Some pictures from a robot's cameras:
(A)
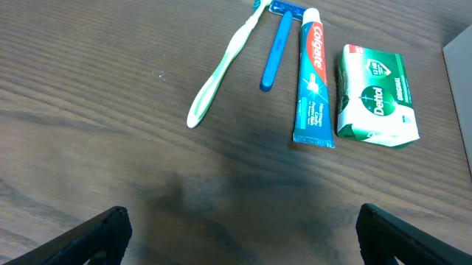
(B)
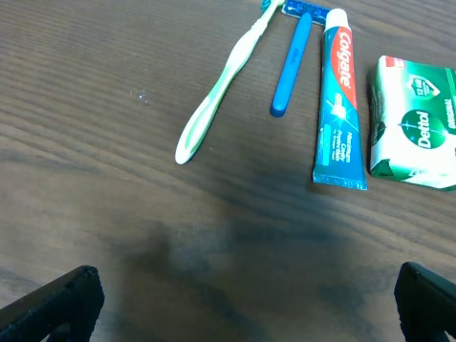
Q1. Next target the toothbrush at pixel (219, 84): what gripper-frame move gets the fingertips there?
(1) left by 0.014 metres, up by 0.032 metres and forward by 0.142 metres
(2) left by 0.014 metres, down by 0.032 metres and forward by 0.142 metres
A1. (1)

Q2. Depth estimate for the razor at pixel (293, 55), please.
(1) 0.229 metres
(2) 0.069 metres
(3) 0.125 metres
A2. (1)

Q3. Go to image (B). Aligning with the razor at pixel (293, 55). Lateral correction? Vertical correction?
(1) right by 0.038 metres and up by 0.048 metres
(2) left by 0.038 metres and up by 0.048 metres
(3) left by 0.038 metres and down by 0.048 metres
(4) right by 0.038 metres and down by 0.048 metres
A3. (1)

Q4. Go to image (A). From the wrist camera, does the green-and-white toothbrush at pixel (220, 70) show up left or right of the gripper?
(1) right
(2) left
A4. (2)

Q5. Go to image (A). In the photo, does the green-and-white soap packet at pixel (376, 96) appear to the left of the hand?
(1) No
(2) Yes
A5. (1)

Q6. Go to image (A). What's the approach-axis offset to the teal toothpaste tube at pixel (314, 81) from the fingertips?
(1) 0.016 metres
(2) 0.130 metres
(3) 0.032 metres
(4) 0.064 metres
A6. (2)

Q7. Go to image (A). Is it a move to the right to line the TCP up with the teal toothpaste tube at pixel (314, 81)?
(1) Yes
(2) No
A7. (1)

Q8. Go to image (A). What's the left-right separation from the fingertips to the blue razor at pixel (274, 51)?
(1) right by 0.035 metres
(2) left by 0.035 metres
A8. (1)

